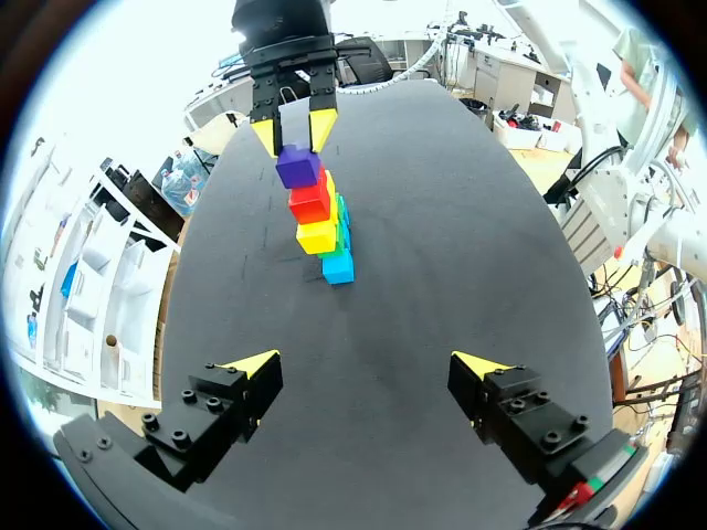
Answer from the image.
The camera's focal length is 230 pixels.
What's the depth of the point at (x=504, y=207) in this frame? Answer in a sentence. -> The distance from the camera to the point at (x=504, y=207) comes out to 0.299 metres.
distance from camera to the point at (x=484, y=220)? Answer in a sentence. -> From the viewpoint of this photo, the point at (x=484, y=220) is 0.292 metres away.
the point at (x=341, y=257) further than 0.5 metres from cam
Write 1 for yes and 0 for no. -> 0
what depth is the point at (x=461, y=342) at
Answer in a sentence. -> The distance between the lens and the point at (x=461, y=342) is 0.227 metres.
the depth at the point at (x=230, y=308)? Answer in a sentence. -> From where the picture was taken, the point at (x=230, y=308) is about 0.286 metres away.
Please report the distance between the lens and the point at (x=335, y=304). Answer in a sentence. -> Relative to the camera, the point at (x=335, y=304) sits at a depth of 0.269 metres.
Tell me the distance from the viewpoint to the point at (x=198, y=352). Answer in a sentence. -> The camera is separated from the point at (x=198, y=352) by 0.260 metres.
